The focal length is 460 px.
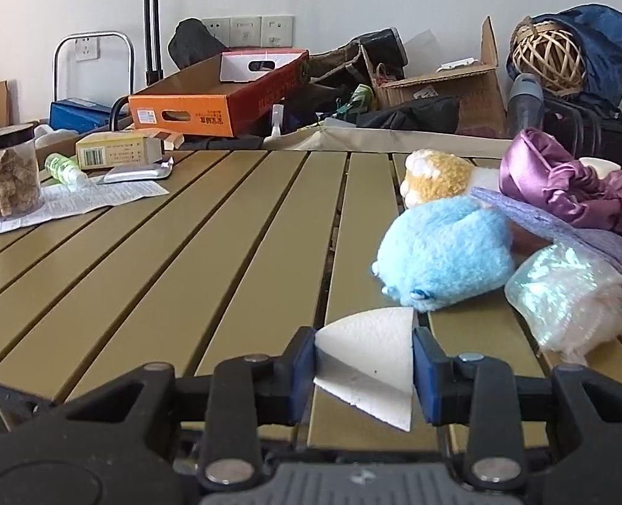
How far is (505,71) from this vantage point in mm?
1073

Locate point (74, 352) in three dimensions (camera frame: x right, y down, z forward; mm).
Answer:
(-136, 58, 232)

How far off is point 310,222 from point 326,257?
7.1 cm

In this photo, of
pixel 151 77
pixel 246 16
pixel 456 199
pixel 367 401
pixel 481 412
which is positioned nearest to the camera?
pixel 481 412

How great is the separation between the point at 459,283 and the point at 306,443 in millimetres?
130

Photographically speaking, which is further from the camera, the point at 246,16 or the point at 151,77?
the point at 246,16

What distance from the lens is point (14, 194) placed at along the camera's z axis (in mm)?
428

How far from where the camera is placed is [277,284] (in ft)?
1.002

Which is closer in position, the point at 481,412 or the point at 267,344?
the point at 481,412

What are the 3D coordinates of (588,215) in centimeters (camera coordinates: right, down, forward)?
(15.9, -2.0, 22.8)

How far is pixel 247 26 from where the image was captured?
1.134m

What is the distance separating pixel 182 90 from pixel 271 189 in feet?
1.770

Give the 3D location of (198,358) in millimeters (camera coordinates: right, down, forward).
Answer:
(-60, 56, 234)

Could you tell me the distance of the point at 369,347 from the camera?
0.425ft

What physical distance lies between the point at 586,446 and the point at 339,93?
0.790 m

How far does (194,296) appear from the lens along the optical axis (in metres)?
0.293

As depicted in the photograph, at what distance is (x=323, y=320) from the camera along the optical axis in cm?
27.0

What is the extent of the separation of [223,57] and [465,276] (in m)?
0.951

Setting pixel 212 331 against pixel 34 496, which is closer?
pixel 34 496

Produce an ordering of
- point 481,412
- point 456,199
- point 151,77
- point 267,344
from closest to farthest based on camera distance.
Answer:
1. point 481,412
2. point 267,344
3. point 456,199
4. point 151,77

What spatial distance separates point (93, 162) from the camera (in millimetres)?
594

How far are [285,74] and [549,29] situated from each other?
671mm

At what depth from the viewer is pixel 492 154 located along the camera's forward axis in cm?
65.7
